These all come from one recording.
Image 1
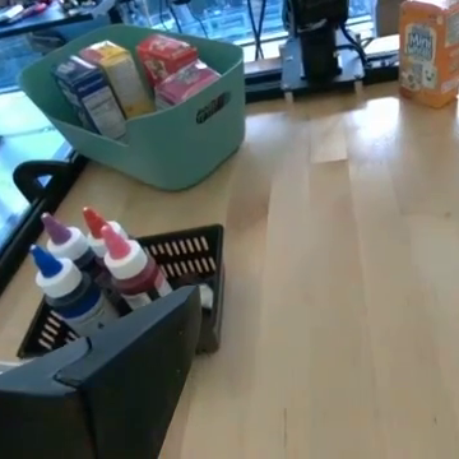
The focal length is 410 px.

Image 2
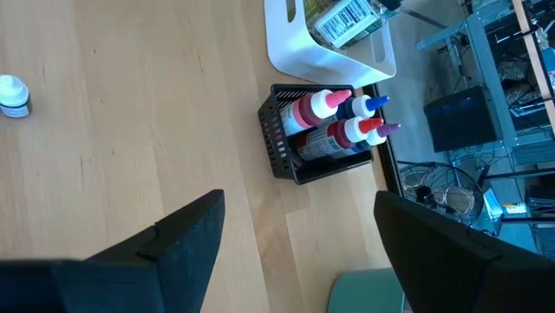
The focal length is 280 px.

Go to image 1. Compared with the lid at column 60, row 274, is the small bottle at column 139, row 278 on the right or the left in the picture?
Right.
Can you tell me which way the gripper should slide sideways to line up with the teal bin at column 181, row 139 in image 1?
Left.
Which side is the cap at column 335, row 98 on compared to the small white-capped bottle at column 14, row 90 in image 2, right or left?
Right.
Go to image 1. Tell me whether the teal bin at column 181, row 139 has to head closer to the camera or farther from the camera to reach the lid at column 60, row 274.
Closer.
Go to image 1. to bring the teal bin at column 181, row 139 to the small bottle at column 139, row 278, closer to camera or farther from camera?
Closer.
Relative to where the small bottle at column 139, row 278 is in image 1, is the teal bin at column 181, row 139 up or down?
Up.
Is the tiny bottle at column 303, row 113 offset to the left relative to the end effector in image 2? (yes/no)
No.
